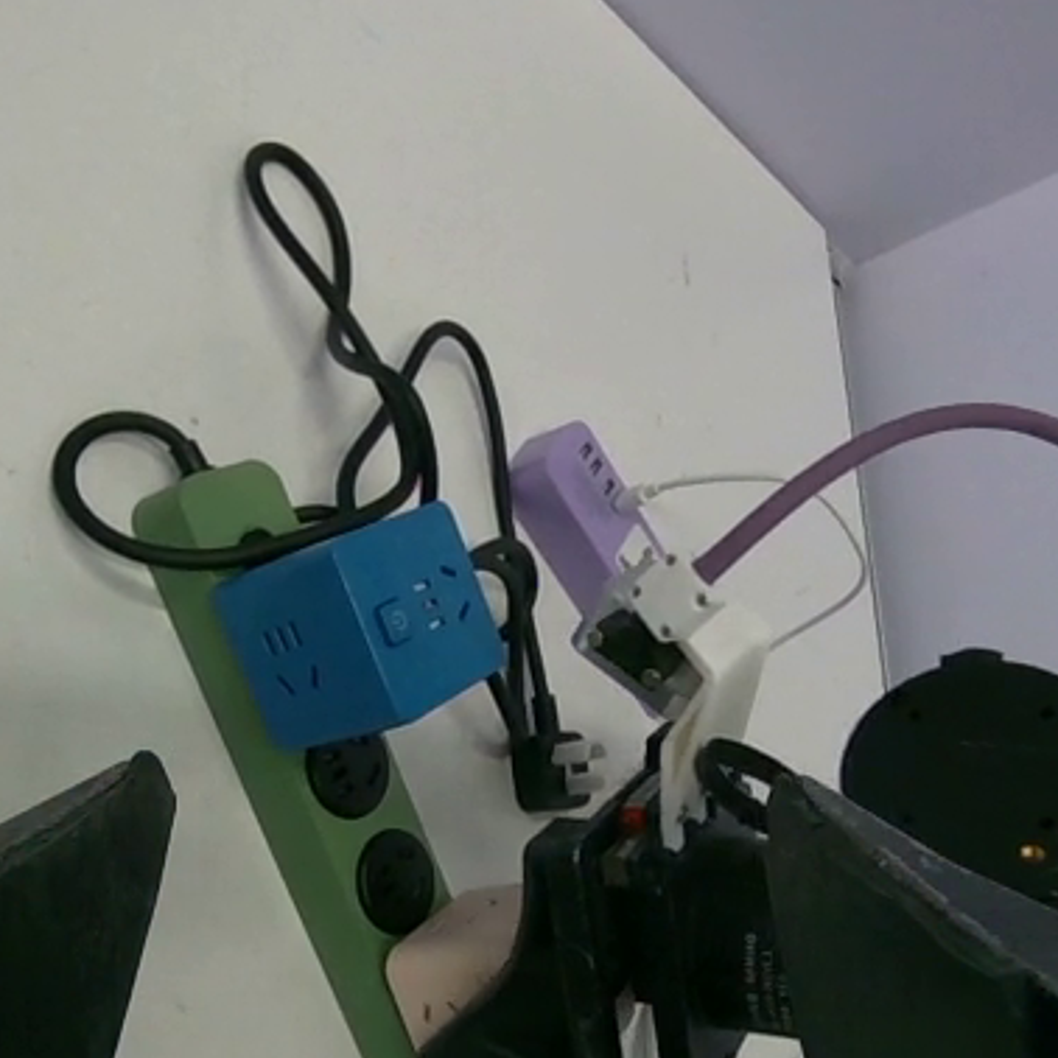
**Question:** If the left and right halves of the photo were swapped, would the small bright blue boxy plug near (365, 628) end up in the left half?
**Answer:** No.

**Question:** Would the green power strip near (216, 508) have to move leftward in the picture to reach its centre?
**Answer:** No.

